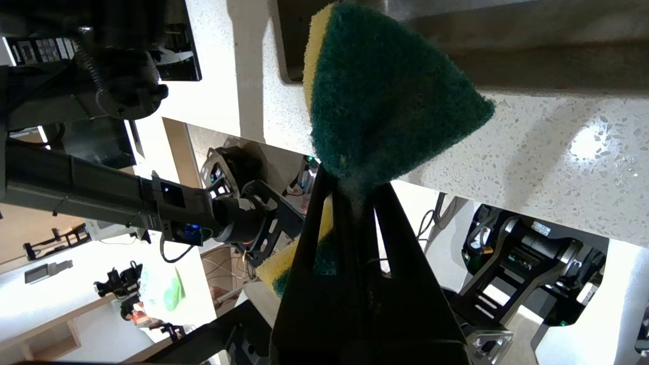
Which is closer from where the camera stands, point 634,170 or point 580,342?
point 634,170

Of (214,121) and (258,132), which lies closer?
(258,132)

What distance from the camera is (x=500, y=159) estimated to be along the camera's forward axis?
303 mm

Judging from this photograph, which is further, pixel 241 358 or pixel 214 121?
pixel 214 121

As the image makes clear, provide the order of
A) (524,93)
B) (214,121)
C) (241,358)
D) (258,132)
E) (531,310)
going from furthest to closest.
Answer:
(531,310)
(214,121)
(258,132)
(241,358)
(524,93)

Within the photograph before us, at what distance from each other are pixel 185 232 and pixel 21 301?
341.7 centimetres

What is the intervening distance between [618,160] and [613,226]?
0.160ft

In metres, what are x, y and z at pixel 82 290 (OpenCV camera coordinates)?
(-2.165, 0.969, 3.162)

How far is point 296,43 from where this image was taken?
0.523 meters

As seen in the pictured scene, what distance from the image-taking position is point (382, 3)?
586 mm

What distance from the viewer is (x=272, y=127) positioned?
0.576 metres

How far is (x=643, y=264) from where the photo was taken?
79.1 centimetres

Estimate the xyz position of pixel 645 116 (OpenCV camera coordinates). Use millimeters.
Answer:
(196, -40, 224)

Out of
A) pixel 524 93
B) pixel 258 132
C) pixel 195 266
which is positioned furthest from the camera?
pixel 195 266

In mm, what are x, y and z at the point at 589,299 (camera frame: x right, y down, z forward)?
(653, 288, 899)

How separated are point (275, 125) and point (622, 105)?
42.8 cm

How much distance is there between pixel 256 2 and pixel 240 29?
7.1cm

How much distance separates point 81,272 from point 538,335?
3519mm

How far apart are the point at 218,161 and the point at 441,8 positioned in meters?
2.269

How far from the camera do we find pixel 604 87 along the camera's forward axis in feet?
0.795

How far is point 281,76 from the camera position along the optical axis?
51.9cm

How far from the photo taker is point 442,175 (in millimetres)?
352

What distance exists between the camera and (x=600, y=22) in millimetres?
386
